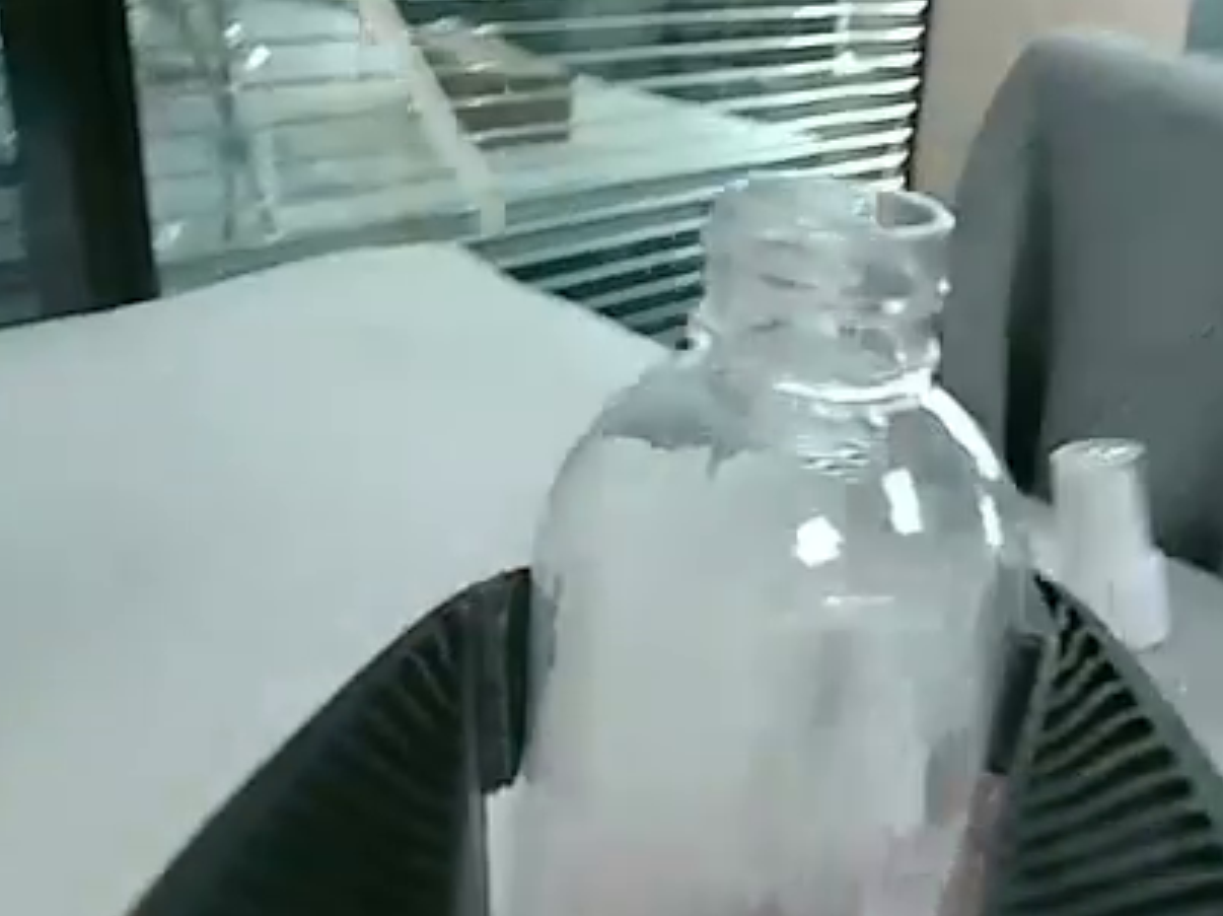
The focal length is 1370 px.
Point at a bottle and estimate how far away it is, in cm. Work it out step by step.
Pixel: (780, 567)
Endpoints: (535, 636), (995, 677)
Size in pixels = sqrt((995 - 535)^2 + (677 - 636)^2) = 462 px
True size: about 4.2 cm
Depth = focal length * true size / size in pixels = 1370 * 4.2 / 462 = 12.5 cm
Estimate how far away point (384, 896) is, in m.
0.088
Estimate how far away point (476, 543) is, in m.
0.492
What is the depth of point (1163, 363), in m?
0.534
